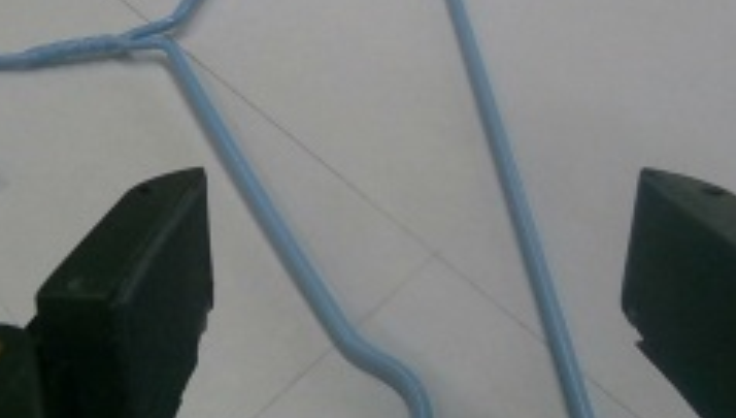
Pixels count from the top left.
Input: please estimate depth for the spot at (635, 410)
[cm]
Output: 15.3 centimetres.
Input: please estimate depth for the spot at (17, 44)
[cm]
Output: 24.1 centimetres.
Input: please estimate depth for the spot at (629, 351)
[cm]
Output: 16.1 centimetres.
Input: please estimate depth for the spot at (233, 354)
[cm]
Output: 16.8 centimetres.
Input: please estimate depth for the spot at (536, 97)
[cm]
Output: 20.9 centimetres.
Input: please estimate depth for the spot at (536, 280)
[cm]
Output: 17.2 centimetres.
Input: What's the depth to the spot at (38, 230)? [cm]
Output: 19.3 centimetres.
